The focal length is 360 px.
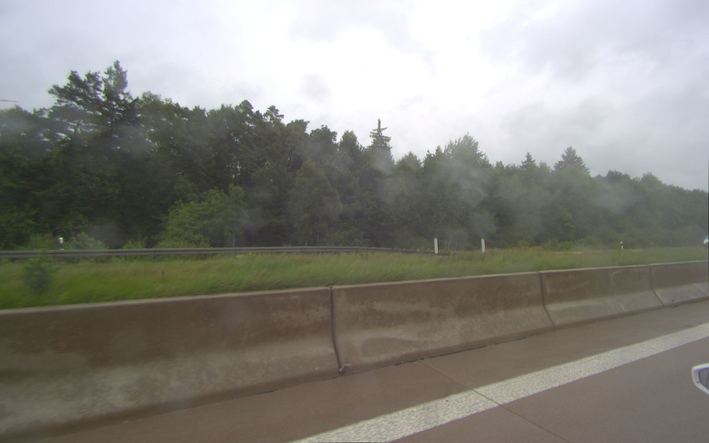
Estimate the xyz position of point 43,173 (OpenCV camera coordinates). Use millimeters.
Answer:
(-33643, -5214, 38911)

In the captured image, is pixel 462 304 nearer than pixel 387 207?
Yes

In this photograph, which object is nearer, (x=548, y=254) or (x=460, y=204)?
(x=548, y=254)

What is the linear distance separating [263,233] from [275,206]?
4.33m

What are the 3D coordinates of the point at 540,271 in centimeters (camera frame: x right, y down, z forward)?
(288, 71, 570)

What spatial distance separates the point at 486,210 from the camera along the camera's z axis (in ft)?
193

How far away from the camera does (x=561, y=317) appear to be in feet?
18.2

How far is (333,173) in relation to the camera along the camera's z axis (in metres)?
51.5

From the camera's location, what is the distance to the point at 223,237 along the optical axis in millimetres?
44441

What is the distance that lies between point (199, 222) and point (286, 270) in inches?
1681

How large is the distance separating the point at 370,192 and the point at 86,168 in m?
34.7

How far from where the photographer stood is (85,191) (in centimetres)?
3989

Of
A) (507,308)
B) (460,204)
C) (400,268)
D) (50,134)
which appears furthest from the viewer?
(460,204)

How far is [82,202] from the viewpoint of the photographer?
39902 mm

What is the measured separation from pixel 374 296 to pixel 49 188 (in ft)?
156

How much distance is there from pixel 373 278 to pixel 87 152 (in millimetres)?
47835

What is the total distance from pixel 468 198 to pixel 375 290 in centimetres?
5633

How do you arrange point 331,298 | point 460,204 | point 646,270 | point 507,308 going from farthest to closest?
point 460,204 → point 646,270 → point 507,308 → point 331,298

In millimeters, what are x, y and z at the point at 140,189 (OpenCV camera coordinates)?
(-27604, -4250, 46269)

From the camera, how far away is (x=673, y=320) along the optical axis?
5.83 m

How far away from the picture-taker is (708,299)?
7.77 m

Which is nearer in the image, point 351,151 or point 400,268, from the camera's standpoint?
point 400,268

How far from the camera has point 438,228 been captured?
59094 millimetres
